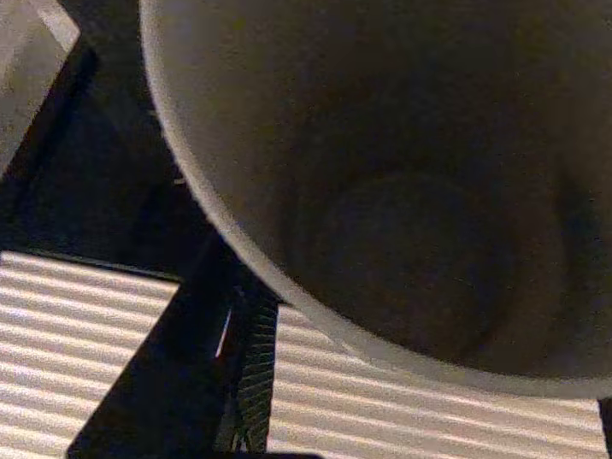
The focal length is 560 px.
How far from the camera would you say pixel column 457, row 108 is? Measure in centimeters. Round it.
11 centimeters
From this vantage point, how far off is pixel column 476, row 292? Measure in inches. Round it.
5 inches
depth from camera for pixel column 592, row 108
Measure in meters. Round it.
0.08 meters
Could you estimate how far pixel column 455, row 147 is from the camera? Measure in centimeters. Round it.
12 centimeters
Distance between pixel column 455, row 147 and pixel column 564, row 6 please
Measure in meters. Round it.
0.05 meters
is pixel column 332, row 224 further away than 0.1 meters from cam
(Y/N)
Y
